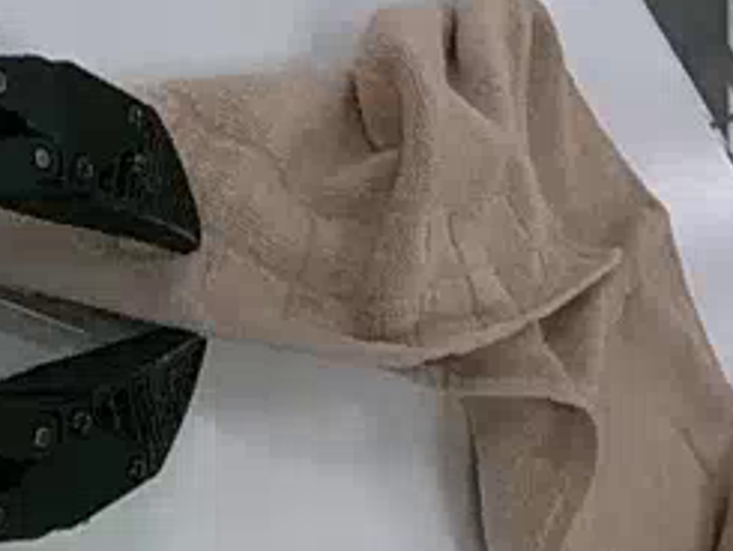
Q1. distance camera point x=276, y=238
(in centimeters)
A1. 22.5

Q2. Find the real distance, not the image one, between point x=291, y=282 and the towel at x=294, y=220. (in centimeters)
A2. 2.2

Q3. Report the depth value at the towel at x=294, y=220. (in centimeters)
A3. 23.1

